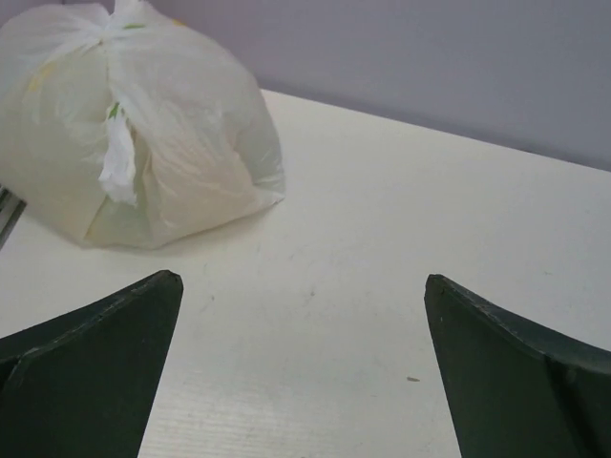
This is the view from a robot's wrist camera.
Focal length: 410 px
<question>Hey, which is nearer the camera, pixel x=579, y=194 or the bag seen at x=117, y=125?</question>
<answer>the bag seen at x=117, y=125</answer>
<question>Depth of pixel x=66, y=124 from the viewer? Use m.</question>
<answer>about 0.320 metres</answer>
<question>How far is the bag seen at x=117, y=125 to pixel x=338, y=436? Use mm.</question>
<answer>about 304 millimetres</answer>
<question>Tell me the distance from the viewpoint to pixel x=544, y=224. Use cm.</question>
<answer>about 52.5 centimetres</answer>
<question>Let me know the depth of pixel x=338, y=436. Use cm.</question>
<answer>about 34.4 centimetres</answer>
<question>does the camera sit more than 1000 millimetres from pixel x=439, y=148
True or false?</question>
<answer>false</answer>
